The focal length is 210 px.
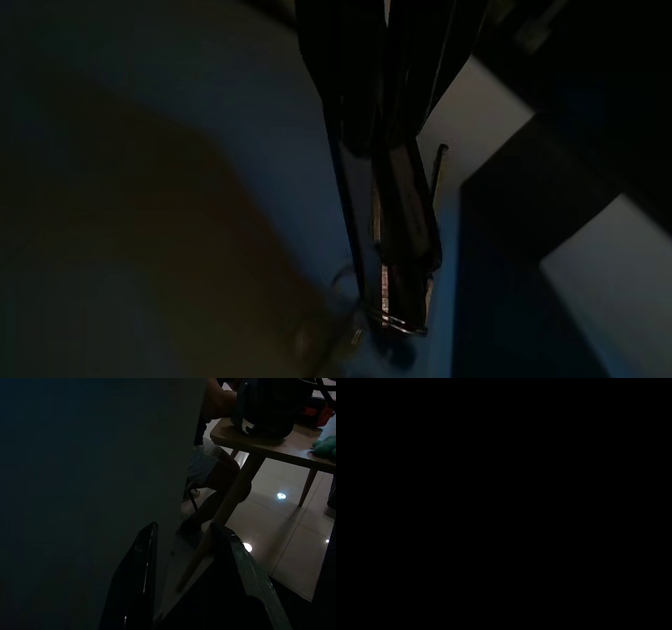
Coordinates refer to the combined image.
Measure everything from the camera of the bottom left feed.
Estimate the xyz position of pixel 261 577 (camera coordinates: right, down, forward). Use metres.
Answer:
(0.030, 0.025, 0.072)

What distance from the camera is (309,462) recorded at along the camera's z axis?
50.3 cm

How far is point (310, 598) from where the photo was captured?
1082 millimetres

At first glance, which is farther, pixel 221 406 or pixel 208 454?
pixel 208 454

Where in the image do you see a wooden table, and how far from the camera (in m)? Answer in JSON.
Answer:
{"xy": [273, 443], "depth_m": 0.550}

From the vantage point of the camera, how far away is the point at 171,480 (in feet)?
1.36

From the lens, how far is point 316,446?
524 millimetres

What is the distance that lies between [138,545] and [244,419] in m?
0.60

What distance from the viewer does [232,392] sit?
2.137ft

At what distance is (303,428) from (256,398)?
257mm

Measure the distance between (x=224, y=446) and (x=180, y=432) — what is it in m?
0.23

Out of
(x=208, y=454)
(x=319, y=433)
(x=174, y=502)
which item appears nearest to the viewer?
(x=174, y=502)

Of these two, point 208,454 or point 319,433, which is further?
point 208,454

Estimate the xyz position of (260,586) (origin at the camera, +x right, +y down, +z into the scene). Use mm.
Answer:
(28, 26, 68)

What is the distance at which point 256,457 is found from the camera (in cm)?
59.6

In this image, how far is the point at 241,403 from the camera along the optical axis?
0.56 metres

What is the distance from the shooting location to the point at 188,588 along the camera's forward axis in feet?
3.45

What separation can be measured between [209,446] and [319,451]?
56.9cm
